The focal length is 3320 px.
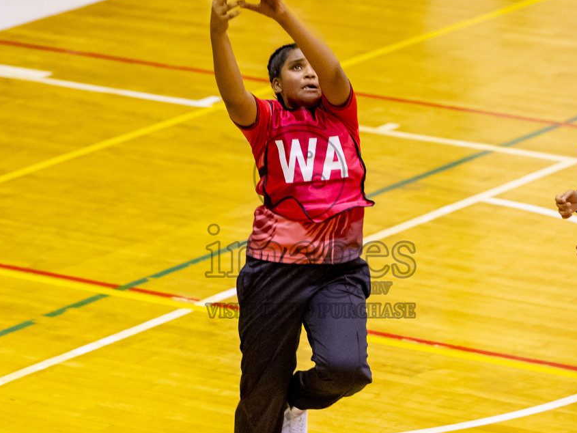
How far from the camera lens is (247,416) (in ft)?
41.7

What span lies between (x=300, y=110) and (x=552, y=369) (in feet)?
15.5

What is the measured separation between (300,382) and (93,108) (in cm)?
1326

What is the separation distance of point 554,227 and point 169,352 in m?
4.45

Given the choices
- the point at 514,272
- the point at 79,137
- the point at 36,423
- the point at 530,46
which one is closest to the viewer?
the point at 36,423

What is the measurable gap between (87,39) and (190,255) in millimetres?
9831

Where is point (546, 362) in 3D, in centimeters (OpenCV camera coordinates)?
(133, 75, 1710)

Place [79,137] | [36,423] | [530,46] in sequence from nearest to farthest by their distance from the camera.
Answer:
[36,423], [79,137], [530,46]

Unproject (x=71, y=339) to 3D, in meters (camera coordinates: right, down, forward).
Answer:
(-1.16, 0.66, 17.68)

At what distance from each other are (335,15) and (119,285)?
1230 centimetres

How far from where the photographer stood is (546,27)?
30577 mm

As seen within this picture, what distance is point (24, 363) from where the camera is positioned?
17.1 meters

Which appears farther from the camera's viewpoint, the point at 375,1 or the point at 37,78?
the point at 375,1

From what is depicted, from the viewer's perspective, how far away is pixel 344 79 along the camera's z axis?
12.2 metres

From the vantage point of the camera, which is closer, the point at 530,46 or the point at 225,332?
the point at 225,332

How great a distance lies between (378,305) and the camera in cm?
1867

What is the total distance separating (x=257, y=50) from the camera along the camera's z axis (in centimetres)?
2889

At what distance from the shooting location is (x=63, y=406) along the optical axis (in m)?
16.1

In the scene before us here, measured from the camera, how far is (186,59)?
93.6 feet

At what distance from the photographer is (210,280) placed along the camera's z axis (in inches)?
766

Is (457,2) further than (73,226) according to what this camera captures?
Yes

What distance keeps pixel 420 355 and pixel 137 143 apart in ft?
24.0

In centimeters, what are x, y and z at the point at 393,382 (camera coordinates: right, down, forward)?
(53, 83, 1661)
